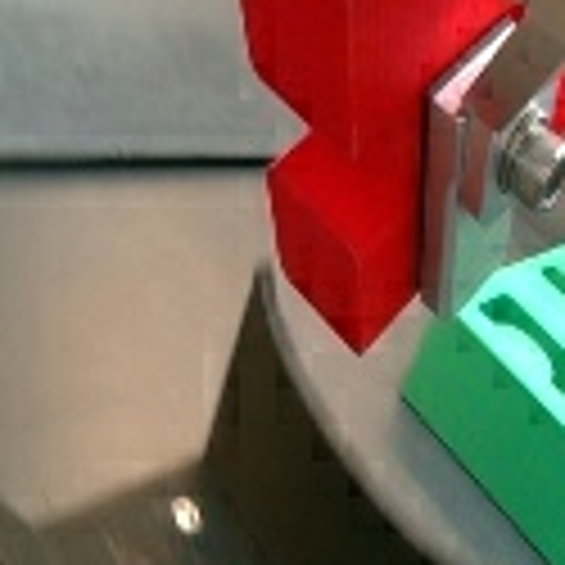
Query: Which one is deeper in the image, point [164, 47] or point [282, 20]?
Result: Point [164, 47]
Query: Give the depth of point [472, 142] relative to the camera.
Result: 0.111 m
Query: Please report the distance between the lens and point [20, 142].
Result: 0.374 m
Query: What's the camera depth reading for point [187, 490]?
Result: 0.265 m
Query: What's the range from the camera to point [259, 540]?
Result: 0.260 m
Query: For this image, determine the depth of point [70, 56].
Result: 0.400 m
